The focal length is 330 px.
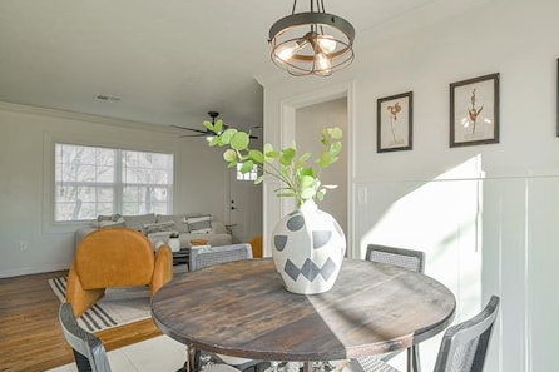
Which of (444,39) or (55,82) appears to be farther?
(55,82)

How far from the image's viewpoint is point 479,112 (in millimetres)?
1840

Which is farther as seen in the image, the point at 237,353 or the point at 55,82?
the point at 55,82

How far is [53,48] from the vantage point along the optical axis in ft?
10.2

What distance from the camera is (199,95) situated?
172 inches

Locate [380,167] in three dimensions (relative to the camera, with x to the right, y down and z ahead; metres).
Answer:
(0.75, -0.13, 2.40)

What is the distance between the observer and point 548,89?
160cm

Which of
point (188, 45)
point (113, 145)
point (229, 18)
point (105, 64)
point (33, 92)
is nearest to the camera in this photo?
point (229, 18)

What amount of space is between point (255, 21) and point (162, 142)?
4.49m

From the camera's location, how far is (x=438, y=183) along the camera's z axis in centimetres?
203

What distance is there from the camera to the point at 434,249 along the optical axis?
202 centimetres

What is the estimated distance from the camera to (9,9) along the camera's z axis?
2479 mm

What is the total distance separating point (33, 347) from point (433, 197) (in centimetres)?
309

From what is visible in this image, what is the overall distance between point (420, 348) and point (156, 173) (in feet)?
18.4

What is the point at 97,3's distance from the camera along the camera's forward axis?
234 centimetres

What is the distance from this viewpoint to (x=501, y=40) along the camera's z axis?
179 cm

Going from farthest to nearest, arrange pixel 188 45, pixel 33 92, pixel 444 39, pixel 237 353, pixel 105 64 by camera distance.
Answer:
pixel 33 92, pixel 105 64, pixel 188 45, pixel 444 39, pixel 237 353

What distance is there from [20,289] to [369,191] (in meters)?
4.39

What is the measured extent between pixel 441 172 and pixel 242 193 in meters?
5.97

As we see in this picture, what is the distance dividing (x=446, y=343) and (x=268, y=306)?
556 mm

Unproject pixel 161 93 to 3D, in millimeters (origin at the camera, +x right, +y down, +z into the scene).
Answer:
(-1423, -1126, 4322)

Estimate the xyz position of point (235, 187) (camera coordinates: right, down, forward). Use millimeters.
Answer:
(-945, 45, 7553)
